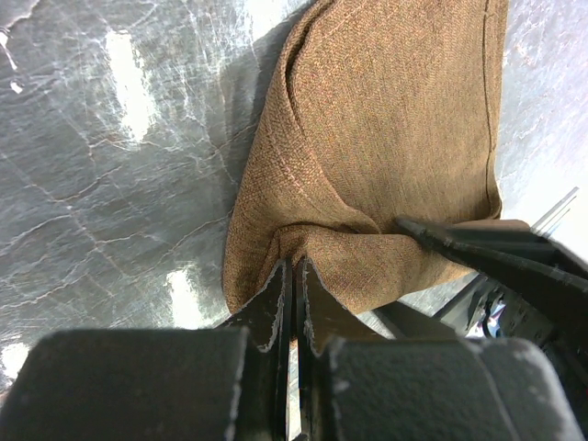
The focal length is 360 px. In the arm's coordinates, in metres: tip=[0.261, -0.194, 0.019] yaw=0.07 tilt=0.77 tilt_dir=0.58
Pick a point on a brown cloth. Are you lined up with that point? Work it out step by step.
Brown cloth: pixel (378, 129)
Going straight down, the gripper lands at: (273, 250)
Error right in the image ≈ 0.065 m
Error up in the image ≈ 0.042 m
Image right, in the arm's axes = (cos(yaw), sin(yaw)) = (cos(0.07), sin(0.07)) = (0.998, 0.070)
Image up, in the arm's axes = (-sin(yaw), cos(yaw)) = (-0.070, 0.998)
Move = error right × image right + error up × image up = 0.065 × (0.998, 0.070) + 0.042 × (-0.070, 0.998) = (0.062, 0.046) m
Target = tip + move = (0.261, -0.194) + (0.062, 0.046) = (0.323, -0.148) m
Length of the move = √(0.062² + 0.046²) = 0.077 m
Lined up (within 0.02 m)? 0.077 ≥ 0.02, so no
